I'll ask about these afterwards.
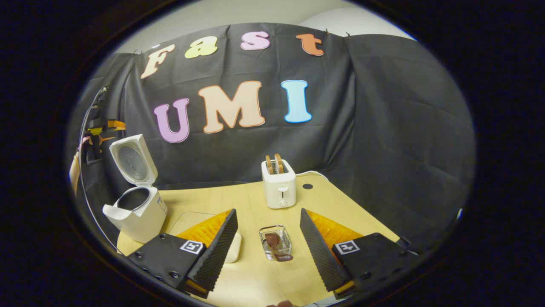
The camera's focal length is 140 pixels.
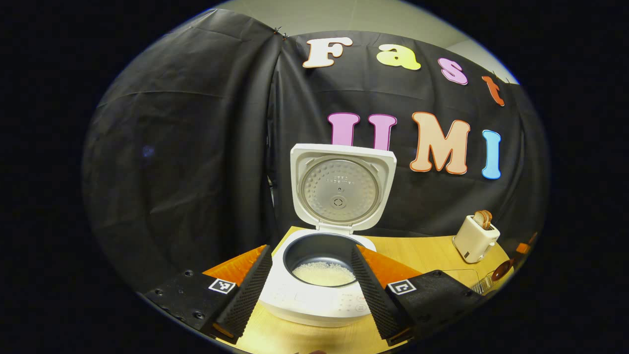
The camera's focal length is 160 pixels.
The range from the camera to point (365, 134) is 64.0 centimeters.
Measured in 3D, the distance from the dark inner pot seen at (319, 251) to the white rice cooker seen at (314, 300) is 21.9 centimeters.
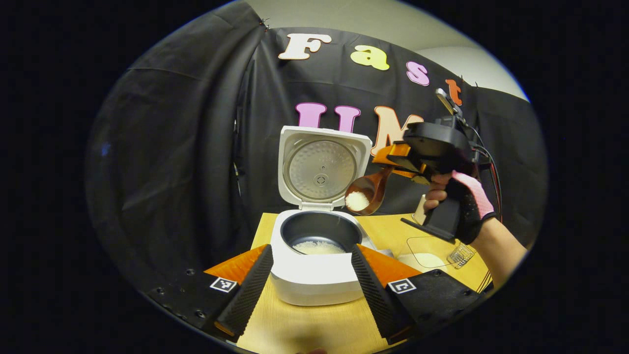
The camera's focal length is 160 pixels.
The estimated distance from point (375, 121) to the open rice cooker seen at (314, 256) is 71.0 centimeters.
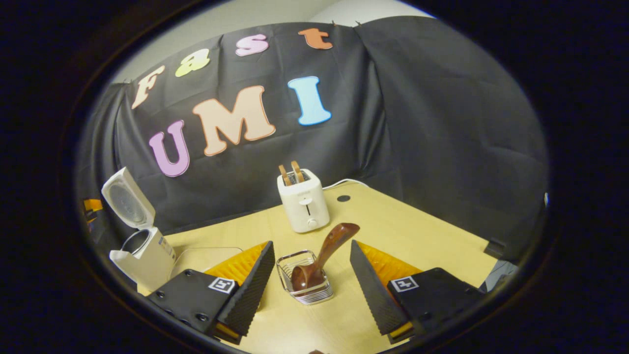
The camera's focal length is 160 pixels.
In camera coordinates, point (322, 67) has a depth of 65.2 centimeters.
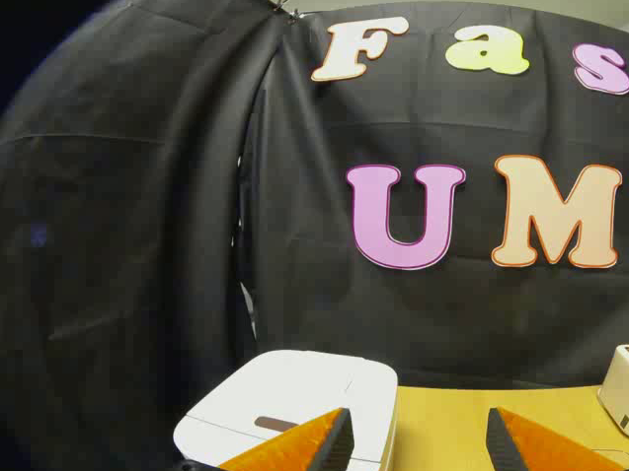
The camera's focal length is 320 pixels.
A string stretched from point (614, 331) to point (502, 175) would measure 53.6 centimeters.
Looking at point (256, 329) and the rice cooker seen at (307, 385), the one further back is point (256, 329).
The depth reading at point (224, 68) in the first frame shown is 59.9 centimeters.
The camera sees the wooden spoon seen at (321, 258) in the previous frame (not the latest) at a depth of 19.4 centimeters.
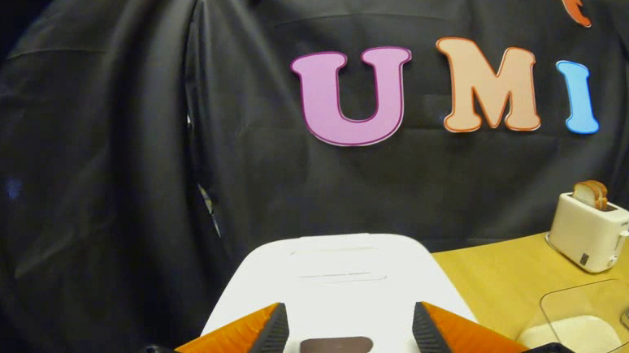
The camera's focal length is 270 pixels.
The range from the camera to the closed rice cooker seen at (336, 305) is 20.2 centimeters.
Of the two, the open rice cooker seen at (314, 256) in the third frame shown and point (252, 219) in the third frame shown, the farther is point (252, 219) in the third frame shown.
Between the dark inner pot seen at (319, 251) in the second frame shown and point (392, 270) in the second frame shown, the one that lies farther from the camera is the dark inner pot seen at (319, 251) in the second frame shown.
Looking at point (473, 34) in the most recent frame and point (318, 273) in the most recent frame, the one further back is point (473, 34) in the most recent frame.
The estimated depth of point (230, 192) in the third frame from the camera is 63.5 centimeters.
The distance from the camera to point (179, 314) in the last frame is 51.5 centimeters.
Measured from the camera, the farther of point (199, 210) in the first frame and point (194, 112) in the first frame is point (194, 112) in the first frame.
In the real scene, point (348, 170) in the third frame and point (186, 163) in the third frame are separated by 49.3 centimeters, point to point.
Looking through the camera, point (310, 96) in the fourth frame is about 68.3 centimeters away.
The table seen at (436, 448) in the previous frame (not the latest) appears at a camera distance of 38.1 centimeters.
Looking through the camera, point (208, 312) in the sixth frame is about 57.9 centimeters away.
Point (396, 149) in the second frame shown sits 60.2 centimeters from the camera.
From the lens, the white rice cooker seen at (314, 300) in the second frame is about 16.9 centimeters away.
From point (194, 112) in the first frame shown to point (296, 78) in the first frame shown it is 65.7 centimeters.
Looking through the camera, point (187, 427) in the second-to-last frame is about 25.5 centimeters away.
